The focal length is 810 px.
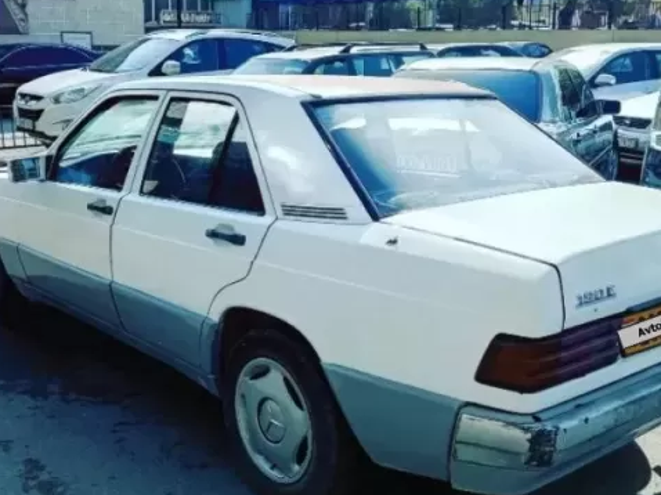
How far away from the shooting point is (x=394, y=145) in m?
3.30

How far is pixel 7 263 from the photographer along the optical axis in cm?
494

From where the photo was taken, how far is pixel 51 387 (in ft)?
14.3

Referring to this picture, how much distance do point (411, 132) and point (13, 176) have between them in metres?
2.36

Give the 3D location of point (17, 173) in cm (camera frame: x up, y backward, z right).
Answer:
(41, -450, -175)

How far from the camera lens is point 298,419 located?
3077mm

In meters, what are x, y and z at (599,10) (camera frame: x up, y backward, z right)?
(9.78, -33.15, 11.09)

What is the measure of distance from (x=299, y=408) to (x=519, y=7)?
3064 centimetres

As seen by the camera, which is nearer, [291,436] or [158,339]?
[291,436]

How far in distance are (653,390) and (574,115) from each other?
537 centimetres

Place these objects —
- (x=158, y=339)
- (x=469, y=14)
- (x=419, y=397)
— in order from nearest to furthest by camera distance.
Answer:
(x=419, y=397), (x=158, y=339), (x=469, y=14)

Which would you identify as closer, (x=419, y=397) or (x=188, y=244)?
(x=419, y=397)

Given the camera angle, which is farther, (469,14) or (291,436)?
(469,14)

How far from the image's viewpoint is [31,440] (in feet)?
12.3

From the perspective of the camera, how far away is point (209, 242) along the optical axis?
3308mm

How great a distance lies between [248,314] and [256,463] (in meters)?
0.62

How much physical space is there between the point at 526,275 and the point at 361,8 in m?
40.5

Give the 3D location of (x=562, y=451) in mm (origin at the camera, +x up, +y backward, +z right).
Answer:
(-614, -2443, 698)

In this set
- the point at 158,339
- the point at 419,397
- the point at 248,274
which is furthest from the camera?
the point at 158,339

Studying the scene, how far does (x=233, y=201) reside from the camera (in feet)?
10.9

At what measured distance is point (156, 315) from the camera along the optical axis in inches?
145

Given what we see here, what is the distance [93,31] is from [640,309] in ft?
67.0

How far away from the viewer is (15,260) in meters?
4.83
